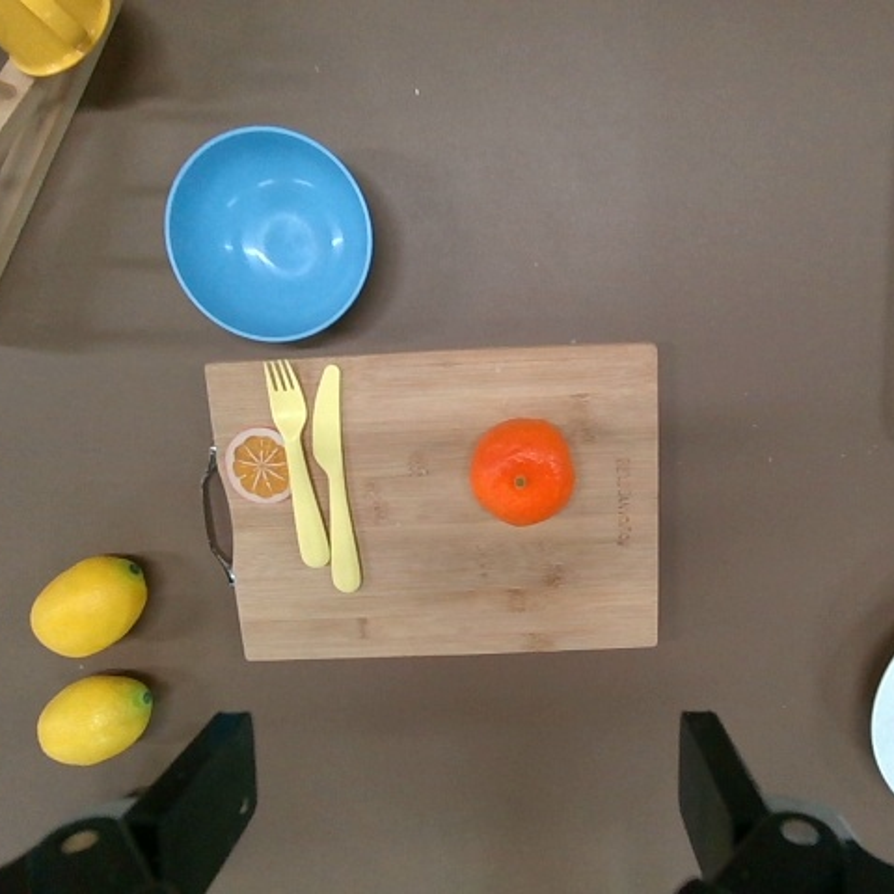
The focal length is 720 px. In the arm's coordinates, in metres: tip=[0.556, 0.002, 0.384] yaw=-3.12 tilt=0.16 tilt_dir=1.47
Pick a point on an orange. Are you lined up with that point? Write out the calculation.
Orange: at (522, 470)
Spot straight below the gripper: (509, 415)
Offset right in the image ≈ 0.009 m
Offset up in the image ≈ -0.027 m
Image right, in the arm's axes = (cos(yaw), sin(yaw)) = (cos(-3.12), sin(-3.12)) = (-1.000, -0.022)
Image up, in the arm's axes = (-sin(yaw), cos(yaw)) = (0.022, -1.000)
Move = offset right × image right + offset up × image up = 0.009 × (-1.000, -0.022) + (-0.027) × (0.022, -1.000) = (-0.010, 0.027) m
Goal = tip + move = (0.556, 0.002) + (-0.010, 0.027) = (0.546, 0.029) m
Distance to move = √((-0.010)² + 0.027²) = 0.029 m
Lined up (within 0.02 m)? 0.029 ≥ 0.02, so no
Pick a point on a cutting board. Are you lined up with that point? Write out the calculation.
Cutting board: at (460, 582)
Spot straight below the gripper: (509, 415)
Offset right in the image ≈ -0.041 m
Offset up in the image ≈ -0.131 m
Image right, in the arm's axes = (cos(yaw), sin(yaw)) = (cos(-3.12), sin(-3.12)) = (-1.000, -0.022)
Image up, in the arm's axes = (-sin(yaw), cos(yaw)) = (0.022, -1.000)
Move = offset right × image right + offset up × image up = -0.041 × (-1.000, -0.022) + (-0.131) × (0.022, -1.000) = (0.038, 0.132) m
Goal = tip + move = (0.556, 0.002) + (0.038, 0.132) = (0.594, 0.134) m
Distance to move = √(0.038² + 0.132²) = 0.137 m
Lined up (within 0.02 m)? 0.137 ≥ 0.02, so no
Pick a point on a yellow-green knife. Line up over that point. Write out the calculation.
Yellow-green knife: at (328, 419)
Spot straight below the gripper: (509, 415)
Offset right in the image ≈ -0.133 m
Offset up in the image ≈ -0.001 m
Image right, in the arm's axes = (cos(yaw), sin(yaw)) = (cos(-3.12), sin(-3.12)) = (-1.000, -0.022)
Image up, in the arm's axes = (-sin(yaw), cos(yaw)) = (0.022, -1.000)
Move = offset right × image right + offset up × image up = -0.133 × (-1.000, -0.022) + (-0.001) × (0.022, -1.000) = (0.133, 0.004) m
Goal = tip + move = (0.556, 0.002) + (0.133, 0.004) = (0.689, 0.006) m
Distance to move = √(0.133² + 0.004²) = 0.133 m
Lined up to begin with (within 0.02 m)? 0.133 ≥ 0.02, so no
